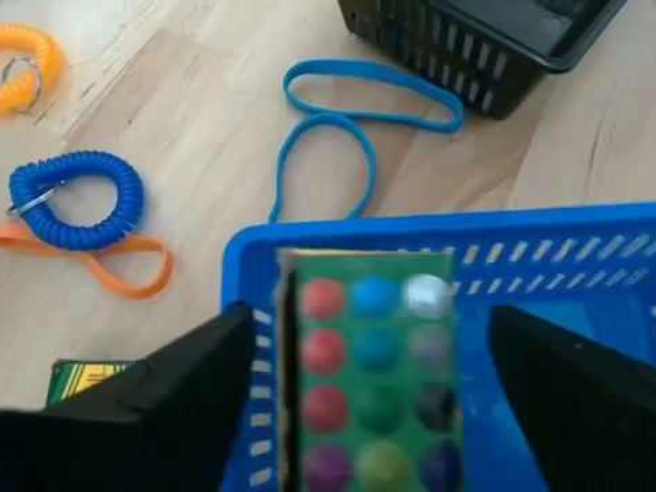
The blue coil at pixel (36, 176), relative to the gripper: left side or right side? left
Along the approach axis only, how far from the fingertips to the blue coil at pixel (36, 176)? approximately 8.5 cm
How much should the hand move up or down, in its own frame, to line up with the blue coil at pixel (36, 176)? 2.2 cm up
